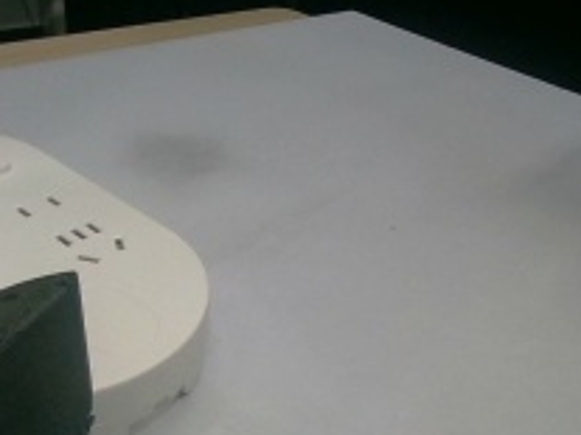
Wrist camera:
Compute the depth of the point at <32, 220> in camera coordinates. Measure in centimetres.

It's about 23.0 cm away.

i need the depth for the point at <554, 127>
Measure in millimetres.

It's 476 mm away.

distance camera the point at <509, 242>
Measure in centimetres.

The camera is 32.4 cm from the point at <509, 242>.

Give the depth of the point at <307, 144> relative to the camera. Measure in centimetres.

It's roughly 38.7 cm from the lens.

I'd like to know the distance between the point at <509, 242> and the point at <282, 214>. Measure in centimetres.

approx 12.4 cm

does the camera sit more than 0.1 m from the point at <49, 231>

yes

